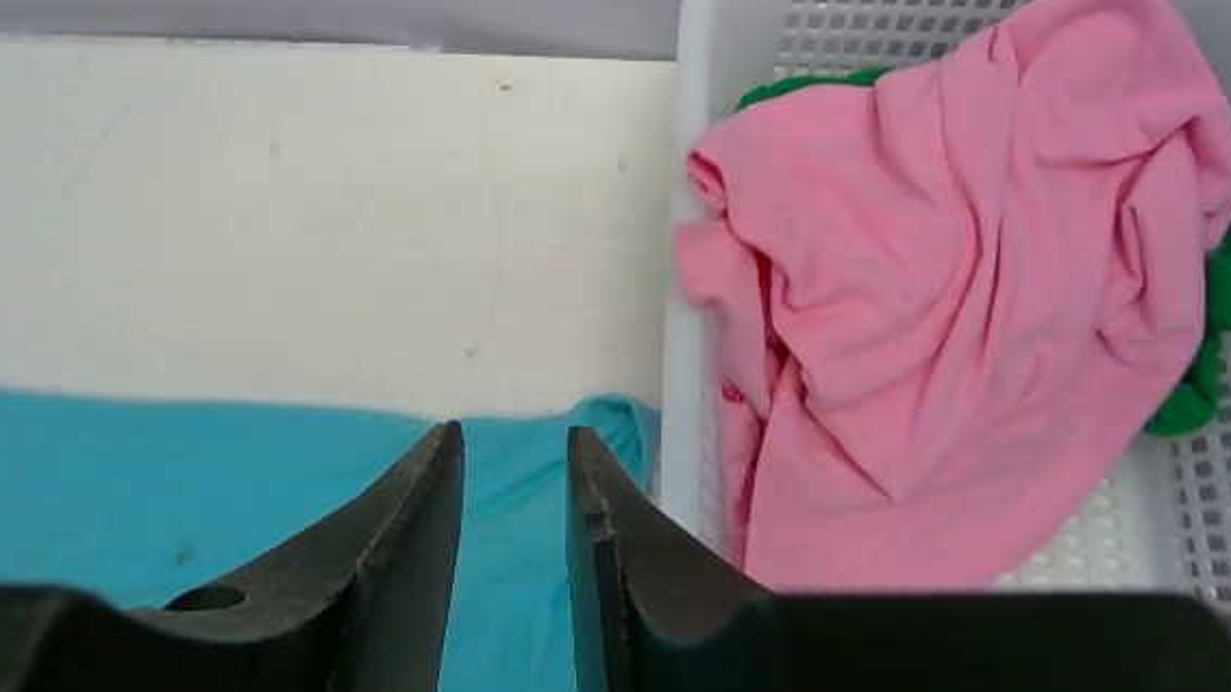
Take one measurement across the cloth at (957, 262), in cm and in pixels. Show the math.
True size ≈ 20.2 cm
Endpoints: (885, 78), (1059, 523)
Size in pixels = √((1059 - 885)² + (523 - 78)²) = 478 px
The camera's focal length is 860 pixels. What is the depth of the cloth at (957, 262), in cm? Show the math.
Distance = focal length × true size / size in pixels = 860 × 20.2 / 478 = 36.3 cm
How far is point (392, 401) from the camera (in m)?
0.420
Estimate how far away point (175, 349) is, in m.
0.433
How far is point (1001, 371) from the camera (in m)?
0.338
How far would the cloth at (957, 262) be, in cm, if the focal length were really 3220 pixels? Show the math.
Distance = focal length × true size / size in pixels = 3220 × 20.2 / 478 = 136.1 cm
